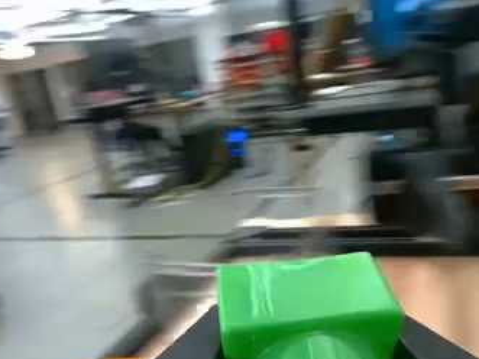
Operator: Looking at this frame, how far are the fingertips from the green brick at pixel <316, 355>? Give it in mm.
Robot: 32
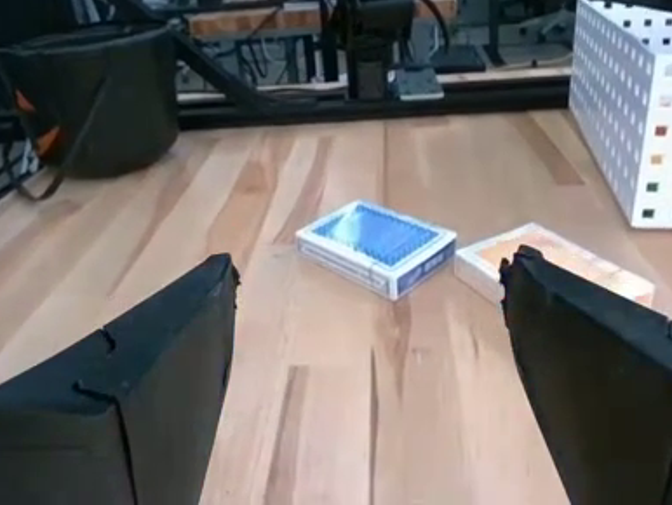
Operator: Looking at this frame, how far are the fingertips from the blue card at pixel <376, 246>? Give it in mm.
Robot: 267
